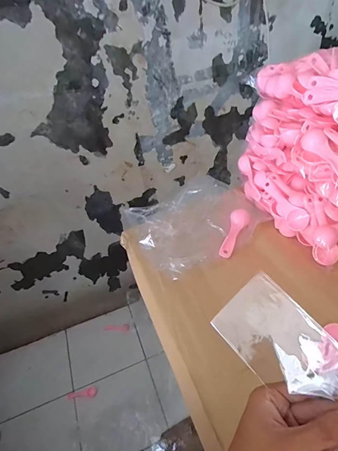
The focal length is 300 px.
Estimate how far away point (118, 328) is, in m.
1.345
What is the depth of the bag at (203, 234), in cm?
55.5
